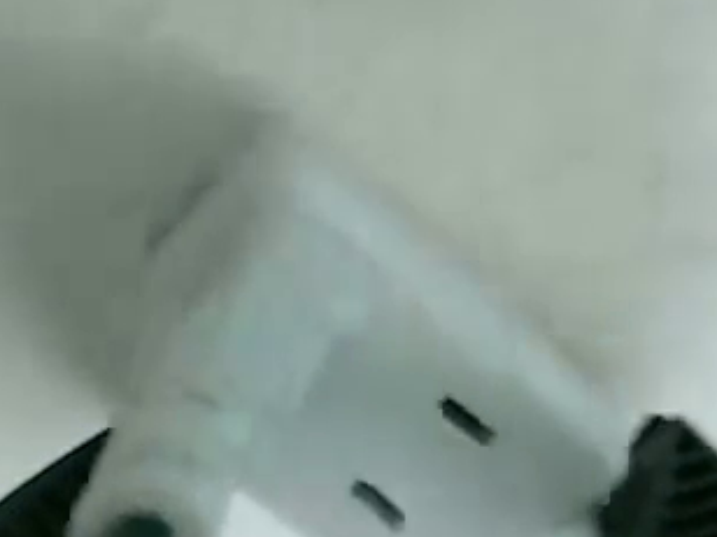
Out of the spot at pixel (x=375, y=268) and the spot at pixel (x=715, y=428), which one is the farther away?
spot at pixel (x=715, y=428)
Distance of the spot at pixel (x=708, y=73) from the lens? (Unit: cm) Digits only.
11.5
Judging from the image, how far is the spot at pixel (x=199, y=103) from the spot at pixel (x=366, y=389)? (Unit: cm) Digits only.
3.5
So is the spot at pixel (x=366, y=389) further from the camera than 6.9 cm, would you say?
Yes.
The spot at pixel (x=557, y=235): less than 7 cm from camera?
No.
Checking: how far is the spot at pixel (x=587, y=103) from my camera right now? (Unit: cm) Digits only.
11.5
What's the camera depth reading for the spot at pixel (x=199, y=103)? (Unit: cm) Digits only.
10.9
